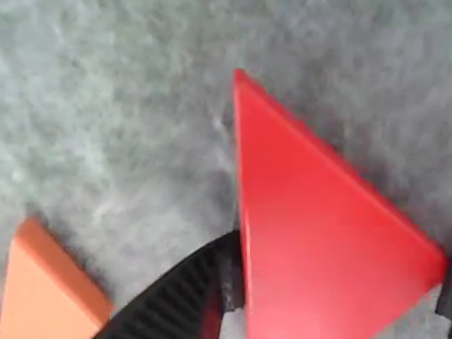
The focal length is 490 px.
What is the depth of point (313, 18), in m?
0.092
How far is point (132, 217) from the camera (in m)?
0.116
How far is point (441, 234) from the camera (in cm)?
11.7
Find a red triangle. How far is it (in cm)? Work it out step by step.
Location: (337, 263)
Edges: (243, 247), (424, 235)
Size in pixels = sqrt((424 - 243)**2 + (247 - 235)**2) = 181 px
Actual size ~ 4.1 cm
Distance from the camera = focal length * actual size / size in pixels = 490 * 4.1 / 181 = 11.1 cm
